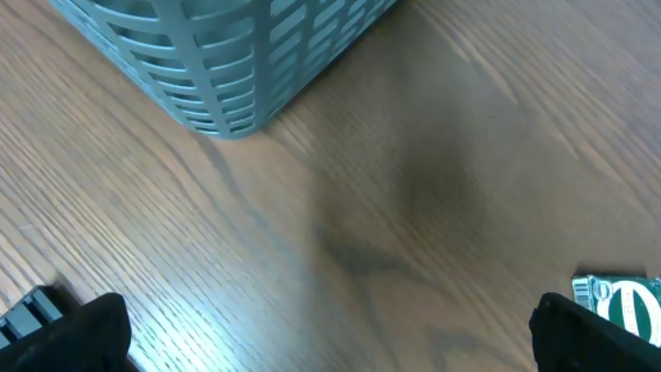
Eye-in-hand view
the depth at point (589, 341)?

About 7.6 centimetres.

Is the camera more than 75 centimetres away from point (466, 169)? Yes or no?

no

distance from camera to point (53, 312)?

Looks like 28.9 centimetres.

